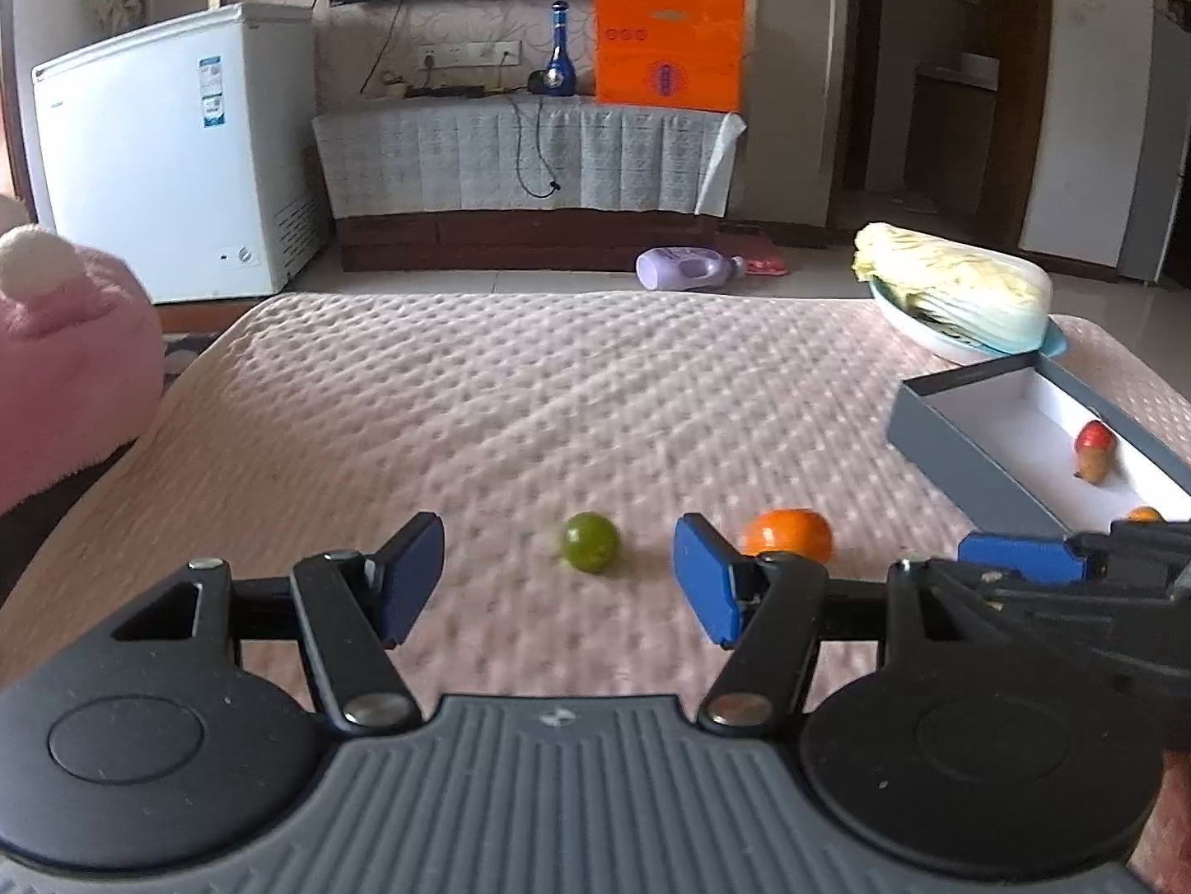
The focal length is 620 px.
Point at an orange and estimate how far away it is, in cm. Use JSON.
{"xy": [785, 531], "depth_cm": 25.0}
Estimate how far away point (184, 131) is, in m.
1.37
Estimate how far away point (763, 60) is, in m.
1.83
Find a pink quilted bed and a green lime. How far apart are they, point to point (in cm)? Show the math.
Pink quilted bed: at (479, 403), depth ≈ 39.2 cm
Green lime: at (590, 541), depth ≈ 26.4 cm
Offset in the image plane ≈ 8.6 cm
Depth offset = 39.2 − 26.4 = 12.8 cm
Total distance = √(offset in the image plane² + depth offset²) = √(8.6² + 12.8²) = 15.4 cm
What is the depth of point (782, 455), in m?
0.35
